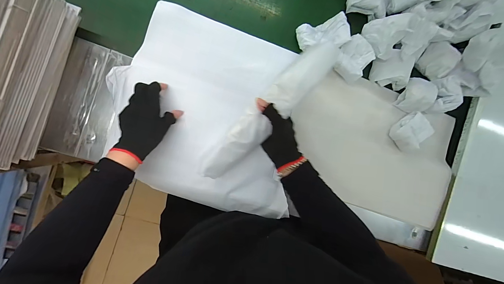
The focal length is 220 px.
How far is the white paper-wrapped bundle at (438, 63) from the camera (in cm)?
58.4
